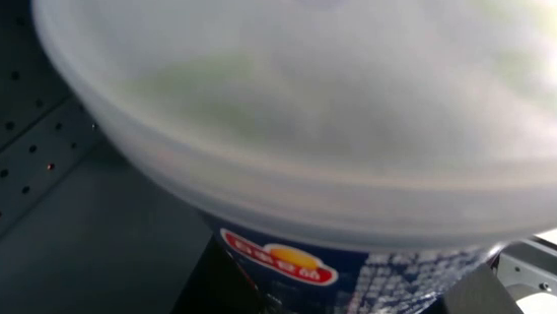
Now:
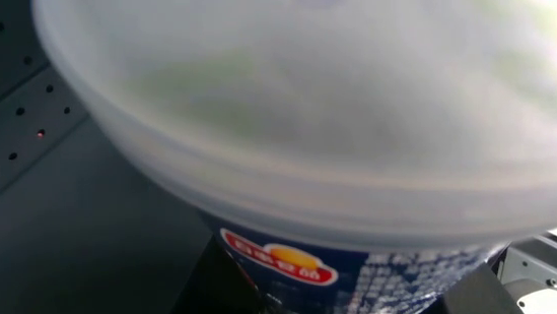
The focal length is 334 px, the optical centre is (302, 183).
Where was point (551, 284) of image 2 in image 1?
[544, 287]
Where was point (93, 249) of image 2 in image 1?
[101, 273]
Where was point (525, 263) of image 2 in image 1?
[517, 269]
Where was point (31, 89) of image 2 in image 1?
[42, 129]
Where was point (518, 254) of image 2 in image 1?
[511, 260]
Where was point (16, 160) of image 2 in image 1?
[28, 193]
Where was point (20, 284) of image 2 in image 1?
[34, 308]
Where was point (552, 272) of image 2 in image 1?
[545, 276]
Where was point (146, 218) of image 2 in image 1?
[149, 242]
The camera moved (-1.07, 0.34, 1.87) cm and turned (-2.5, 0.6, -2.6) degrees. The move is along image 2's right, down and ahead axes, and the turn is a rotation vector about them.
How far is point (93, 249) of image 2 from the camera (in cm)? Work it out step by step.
Same point in image 1: (101, 273)
Lens distortion: small
Corrected for the turn = (101, 273) rotated by (2.5, -0.6, 2.6) degrees = (95, 249)
Shift in x = 95 - 93 = 2 px, too small to triangulate
Estimated depth ≈ 22.9 cm
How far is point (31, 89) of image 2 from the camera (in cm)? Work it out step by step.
Same point in image 1: (42, 129)
Lens distortion: small
Corrected for the turn = (42, 129) rotated by (2.5, -0.6, 2.6) degrees = (37, 101)
Shift in y = 101 - 89 = 12 px
Pixels from centre = 101 - 183 = -82 px
Depth = (focal length × move down - pixels from centre × move ahead) / shift = (334 × 0.34 - (-82) × 1.87) / 12 = (113.56 - (-153.34)) / 12 = 266.9 / 12 = 22.2 cm
